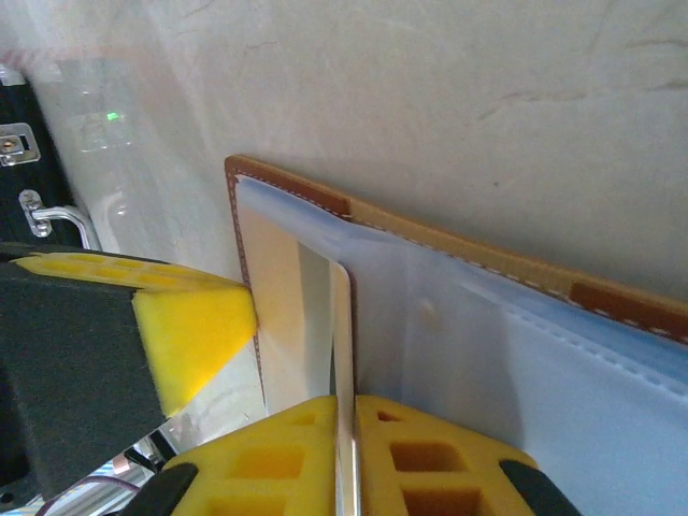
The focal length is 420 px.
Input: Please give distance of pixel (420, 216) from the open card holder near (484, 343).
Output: 1.0in
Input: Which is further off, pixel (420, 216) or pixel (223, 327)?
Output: pixel (223, 327)
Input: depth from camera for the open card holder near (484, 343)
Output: 2.8in
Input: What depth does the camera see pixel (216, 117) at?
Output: 5.0in
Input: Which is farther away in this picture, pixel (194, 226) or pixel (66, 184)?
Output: pixel (66, 184)
